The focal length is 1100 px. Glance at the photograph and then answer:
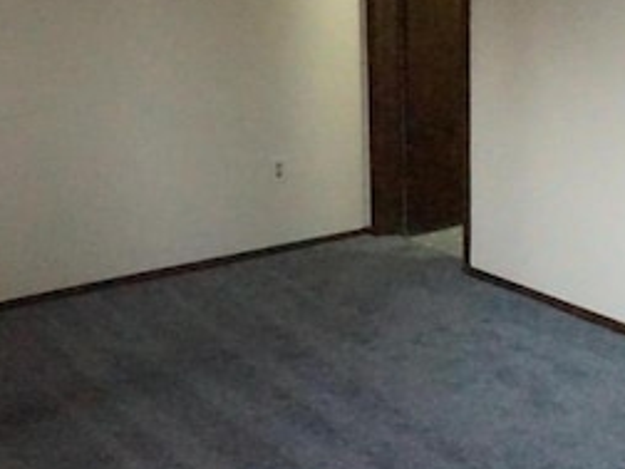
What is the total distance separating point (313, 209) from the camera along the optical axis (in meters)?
5.12

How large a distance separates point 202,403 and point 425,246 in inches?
72.3

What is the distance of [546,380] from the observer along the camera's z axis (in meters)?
3.58

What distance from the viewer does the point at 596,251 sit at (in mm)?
4016

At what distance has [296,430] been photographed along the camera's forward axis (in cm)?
331

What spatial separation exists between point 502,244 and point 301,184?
1.03 metres

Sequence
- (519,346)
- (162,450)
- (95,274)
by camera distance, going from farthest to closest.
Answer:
(95,274) → (519,346) → (162,450)

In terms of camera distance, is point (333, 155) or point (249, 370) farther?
point (333, 155)

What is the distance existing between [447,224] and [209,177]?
126 centimetres

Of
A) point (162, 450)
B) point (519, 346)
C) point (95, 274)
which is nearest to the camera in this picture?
point (162, 450)

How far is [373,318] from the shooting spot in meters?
4.17

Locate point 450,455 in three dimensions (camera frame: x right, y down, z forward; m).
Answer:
(0.39, 0.61, 3.12)

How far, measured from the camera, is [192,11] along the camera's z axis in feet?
15.0

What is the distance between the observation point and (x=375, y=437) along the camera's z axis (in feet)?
10.6

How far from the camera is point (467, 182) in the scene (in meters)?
4.60

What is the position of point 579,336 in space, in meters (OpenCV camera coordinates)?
(0.96, 0.36, 3.95)

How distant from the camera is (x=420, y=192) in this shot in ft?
17.2

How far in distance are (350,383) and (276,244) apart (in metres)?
1.53

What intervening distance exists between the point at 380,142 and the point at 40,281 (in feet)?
5.33

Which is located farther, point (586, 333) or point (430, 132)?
point (430, 132)

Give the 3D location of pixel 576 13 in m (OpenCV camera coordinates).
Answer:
(0.96, -0.80, 3.88)

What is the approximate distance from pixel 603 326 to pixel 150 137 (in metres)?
1.97

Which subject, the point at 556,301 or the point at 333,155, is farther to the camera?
the point at 333,155
